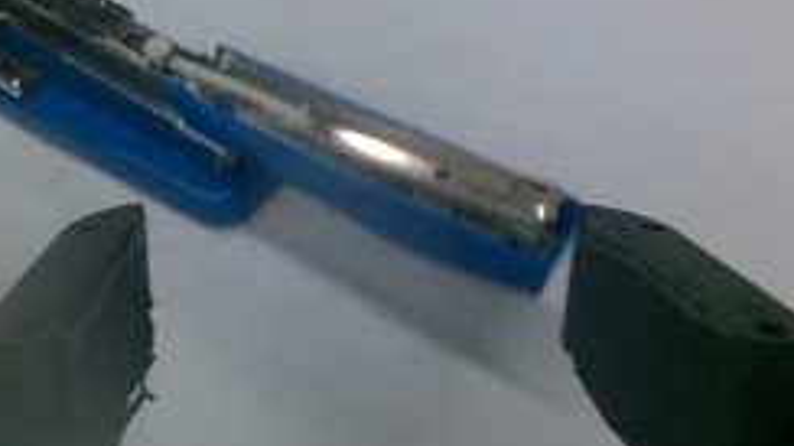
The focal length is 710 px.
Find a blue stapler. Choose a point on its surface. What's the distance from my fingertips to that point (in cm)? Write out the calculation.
Where the fingertips would meet: pixel (351, 249), depth ≈ 11.2 cm
Blue stapler: pixel (206, 125), depth ≈ 19.8 cm
Forward = object depth - fingertip depth = 19.8 - 11.2 = 8.6 cm
Right of the fingertips ≈ -3.4 cm
Down from the fingertips ≈ -2.9 cm
Distance = √(forward² + right² + down²) = √(8.6² + (-3.4)² + (-2.9)²) = 9.7 cm
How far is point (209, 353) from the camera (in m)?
0.176
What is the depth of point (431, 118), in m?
0.233
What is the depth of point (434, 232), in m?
0.164
